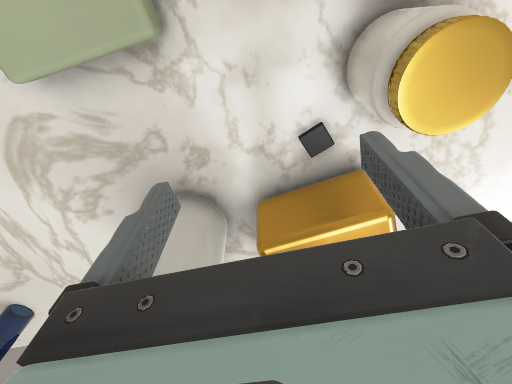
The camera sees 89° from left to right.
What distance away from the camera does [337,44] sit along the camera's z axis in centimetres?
27.3

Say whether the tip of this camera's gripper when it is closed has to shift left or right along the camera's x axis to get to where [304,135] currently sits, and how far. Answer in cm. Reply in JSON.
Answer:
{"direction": "right", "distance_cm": 5.6}

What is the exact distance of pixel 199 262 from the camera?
28.7cm

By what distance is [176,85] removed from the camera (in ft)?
0.97

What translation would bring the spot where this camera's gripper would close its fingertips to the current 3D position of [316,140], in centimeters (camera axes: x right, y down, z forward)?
(7.1, -5.3, 17.1)

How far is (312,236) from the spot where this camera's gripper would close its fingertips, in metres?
0.16

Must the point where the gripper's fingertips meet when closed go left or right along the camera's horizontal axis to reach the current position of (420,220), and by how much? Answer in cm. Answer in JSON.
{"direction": "right", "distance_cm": 5.3}

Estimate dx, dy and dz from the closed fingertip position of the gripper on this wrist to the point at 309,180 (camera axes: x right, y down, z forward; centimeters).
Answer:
(7.1, -0.5, 21.2)

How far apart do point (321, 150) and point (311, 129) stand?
1.23 inches

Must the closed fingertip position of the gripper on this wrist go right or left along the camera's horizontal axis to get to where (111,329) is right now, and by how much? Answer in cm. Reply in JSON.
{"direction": "left", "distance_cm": 3.8}

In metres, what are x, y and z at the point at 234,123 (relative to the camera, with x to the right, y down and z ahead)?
(-0.026, -0.084, 0.320)

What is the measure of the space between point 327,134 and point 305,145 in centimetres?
2.9

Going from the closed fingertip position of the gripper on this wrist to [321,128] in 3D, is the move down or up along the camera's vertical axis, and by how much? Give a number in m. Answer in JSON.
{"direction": "up", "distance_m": 0.066}

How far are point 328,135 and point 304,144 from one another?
31mm

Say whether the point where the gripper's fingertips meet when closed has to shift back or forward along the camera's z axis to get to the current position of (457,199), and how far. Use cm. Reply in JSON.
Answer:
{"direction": "back", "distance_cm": 7.0}

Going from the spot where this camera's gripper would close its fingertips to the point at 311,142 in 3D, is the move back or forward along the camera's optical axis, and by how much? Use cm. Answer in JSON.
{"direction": "forward", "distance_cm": 17.2}

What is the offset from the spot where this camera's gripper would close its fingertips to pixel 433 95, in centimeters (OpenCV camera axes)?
(12.9, -6.2, 4.3)

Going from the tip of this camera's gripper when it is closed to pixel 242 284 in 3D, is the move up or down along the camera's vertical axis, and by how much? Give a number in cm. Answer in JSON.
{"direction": "down", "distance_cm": 3.3}

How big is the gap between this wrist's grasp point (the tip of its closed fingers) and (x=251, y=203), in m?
0.24

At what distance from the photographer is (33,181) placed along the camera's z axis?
36.5 cm
